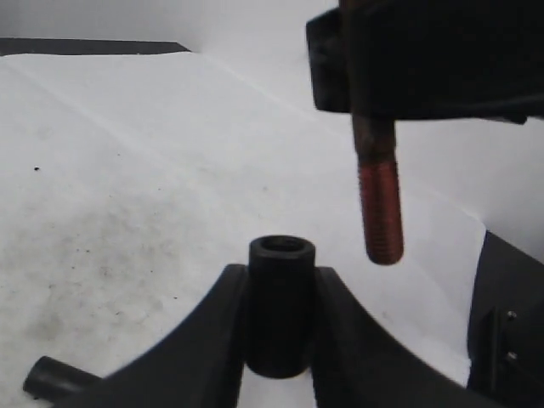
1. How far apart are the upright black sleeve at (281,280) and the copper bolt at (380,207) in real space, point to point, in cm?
3.1 centimeters.
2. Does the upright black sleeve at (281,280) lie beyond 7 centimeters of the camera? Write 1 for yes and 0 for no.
1
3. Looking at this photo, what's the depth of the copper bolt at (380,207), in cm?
10.7 centimeters.
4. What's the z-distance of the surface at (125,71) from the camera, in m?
0.599 meters.
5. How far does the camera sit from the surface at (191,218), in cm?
37.2 centimeters.
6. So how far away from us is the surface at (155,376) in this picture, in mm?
66 millimeters.
